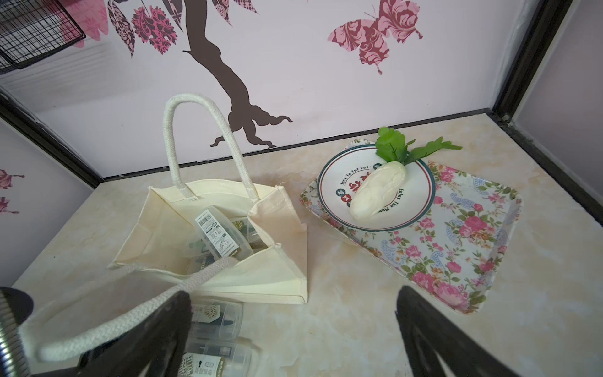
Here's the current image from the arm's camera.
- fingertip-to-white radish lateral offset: right: 134 millimeters
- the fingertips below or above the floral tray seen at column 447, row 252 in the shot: below
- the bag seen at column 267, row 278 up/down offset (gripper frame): down: 152 millimeters
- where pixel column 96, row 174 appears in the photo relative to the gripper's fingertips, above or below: above
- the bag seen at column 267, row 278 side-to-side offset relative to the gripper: left: 39 millimeters
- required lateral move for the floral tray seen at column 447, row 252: right
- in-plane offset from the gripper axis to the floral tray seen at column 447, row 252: right: 221 millimeters, down: 135 millimeters
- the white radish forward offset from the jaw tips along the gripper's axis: 239 millimeters
